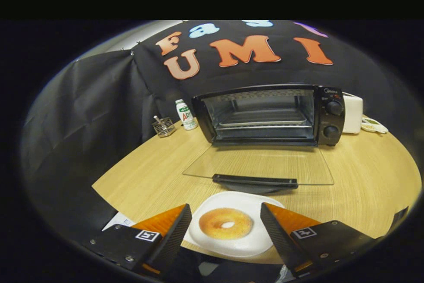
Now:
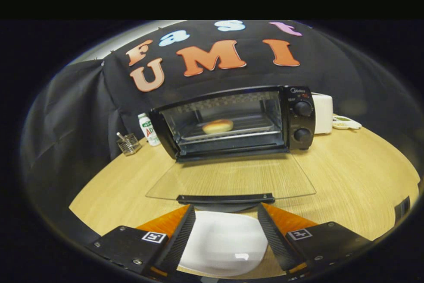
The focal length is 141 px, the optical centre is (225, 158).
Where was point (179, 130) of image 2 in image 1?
[217, 117]
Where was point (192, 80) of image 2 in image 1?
[228, 70]
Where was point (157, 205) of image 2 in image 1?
[190, 183]
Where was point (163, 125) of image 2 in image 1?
[204, 111]
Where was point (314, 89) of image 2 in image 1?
[347, 89]
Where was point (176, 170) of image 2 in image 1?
[211, 152]
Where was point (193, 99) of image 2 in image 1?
[232, 91]
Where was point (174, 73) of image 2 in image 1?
[209, 64]
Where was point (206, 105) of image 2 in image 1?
[244, 96]
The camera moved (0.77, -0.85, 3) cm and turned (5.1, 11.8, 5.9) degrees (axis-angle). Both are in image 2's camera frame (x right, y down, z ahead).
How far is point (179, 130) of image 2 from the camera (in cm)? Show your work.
Match in image 1: (217, 117)
Lens distortion: too large to triangulate
Depth ≈ 36.7 cm
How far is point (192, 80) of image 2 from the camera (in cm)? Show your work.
Match in image 1: (228, 70)
Lens distortion: too large to triangulate
Depth ≈ 63.8 cm
